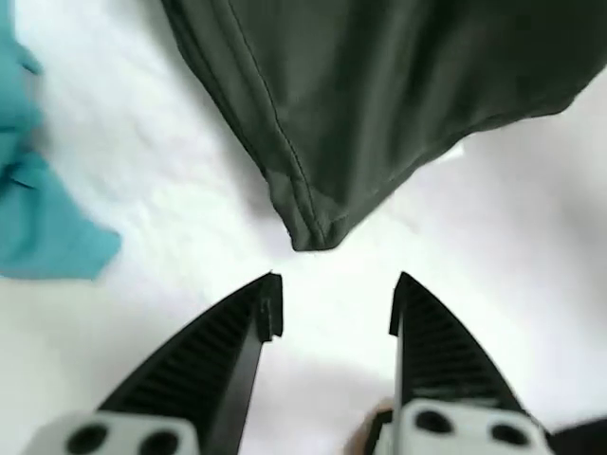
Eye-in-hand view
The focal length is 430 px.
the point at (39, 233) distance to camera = 20.5 cm
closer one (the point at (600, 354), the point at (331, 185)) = the point at (331, 185)
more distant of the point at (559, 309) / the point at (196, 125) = the point at (559, 309)
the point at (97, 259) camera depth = 20.9 cm
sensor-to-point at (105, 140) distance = 21.4 cm
